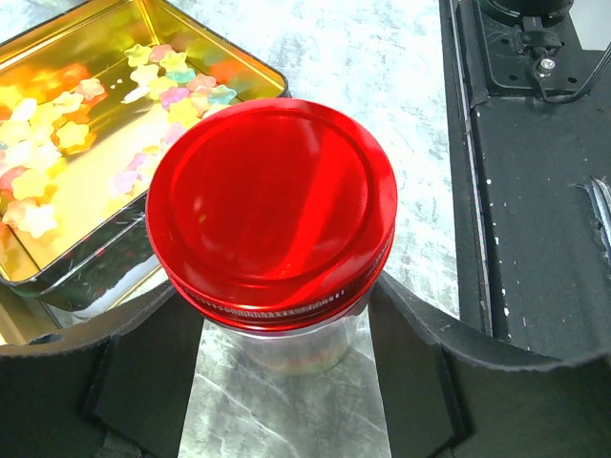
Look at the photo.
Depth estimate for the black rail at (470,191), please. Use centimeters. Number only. 23.4
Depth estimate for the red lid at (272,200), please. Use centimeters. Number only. 8.8
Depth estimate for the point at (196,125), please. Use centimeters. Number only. 10.1
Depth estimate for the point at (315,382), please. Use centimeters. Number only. 18.4
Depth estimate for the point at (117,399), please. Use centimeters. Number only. 7.7
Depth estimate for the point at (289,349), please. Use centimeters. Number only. 11.4
